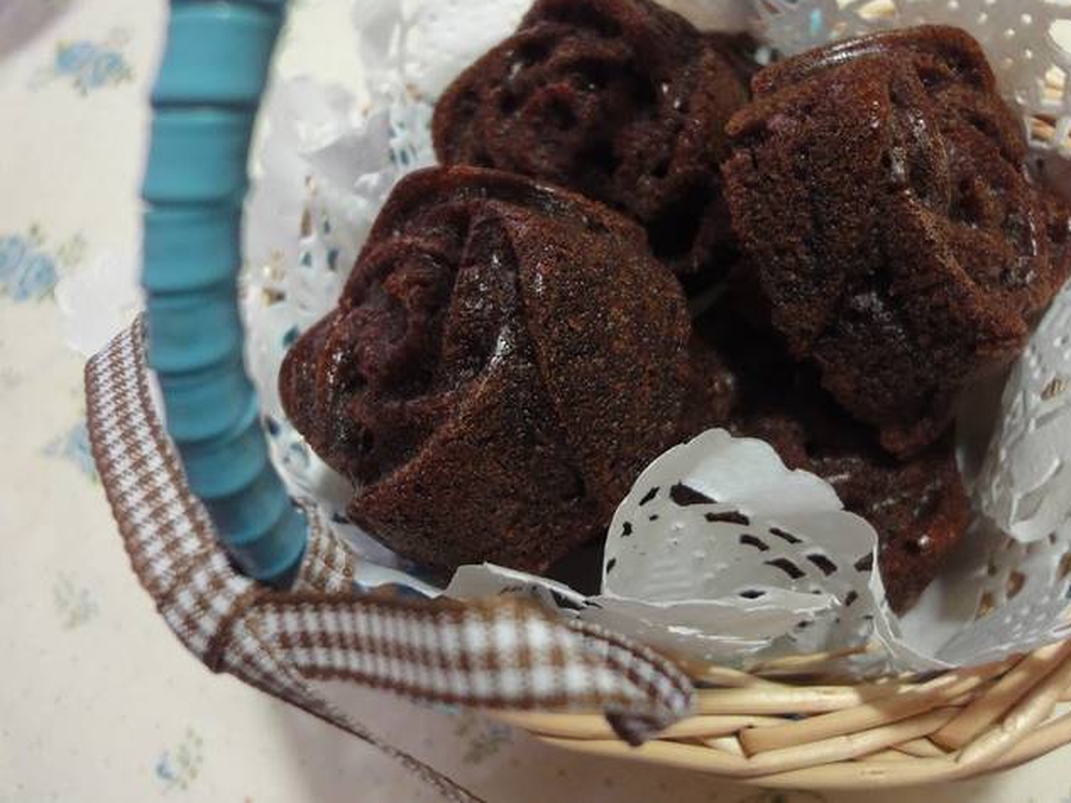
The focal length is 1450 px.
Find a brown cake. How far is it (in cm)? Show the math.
Pixel: (894, 223)
Edges: (846, 41), (941, 433)
Apparent size = sqrt((941 - 846)**2 + (433 - 41)**2) = 403 px
Real size ~ 6.0 cm
Depth = focal length * real size / apparent size = 1450 * 6.0 / 403 = 21.6 cm
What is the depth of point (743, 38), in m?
0.267
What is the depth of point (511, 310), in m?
0.205
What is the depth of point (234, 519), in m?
0.181
